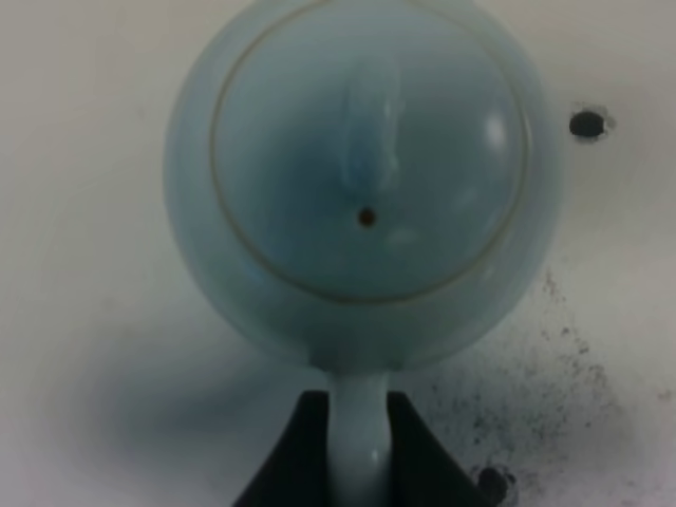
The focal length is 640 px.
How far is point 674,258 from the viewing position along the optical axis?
0.187m

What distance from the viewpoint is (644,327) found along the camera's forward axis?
7.29 inches

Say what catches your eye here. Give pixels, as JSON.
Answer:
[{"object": "blue porcelain teapot", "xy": [359, 180]}]

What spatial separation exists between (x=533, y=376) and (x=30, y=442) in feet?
0.503

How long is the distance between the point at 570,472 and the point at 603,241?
6.7 cm

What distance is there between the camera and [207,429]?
7.59 inches

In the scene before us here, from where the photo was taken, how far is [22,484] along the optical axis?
19.8 cm

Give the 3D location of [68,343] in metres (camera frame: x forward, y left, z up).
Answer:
(0.202, 0.084, -0.029)

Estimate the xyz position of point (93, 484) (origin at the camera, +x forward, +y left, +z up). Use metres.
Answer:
(0.195, 0.073, -0.070)

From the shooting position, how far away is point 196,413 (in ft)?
0.636

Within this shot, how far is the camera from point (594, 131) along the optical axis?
7.65 inches

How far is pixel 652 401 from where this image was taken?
0.599ft

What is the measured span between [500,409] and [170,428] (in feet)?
0.320

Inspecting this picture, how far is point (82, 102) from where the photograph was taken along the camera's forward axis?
213mm

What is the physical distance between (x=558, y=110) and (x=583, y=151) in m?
0.015
